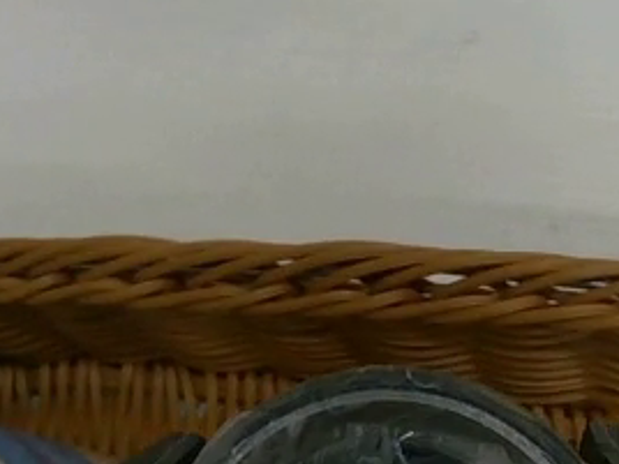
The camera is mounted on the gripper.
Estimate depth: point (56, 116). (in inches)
about 12.3 in
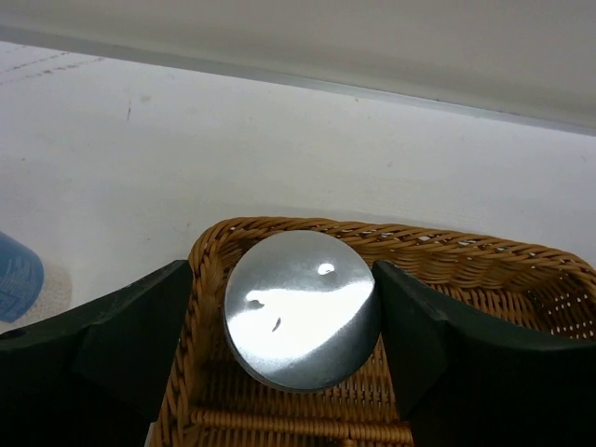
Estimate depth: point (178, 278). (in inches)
about 5.4 in
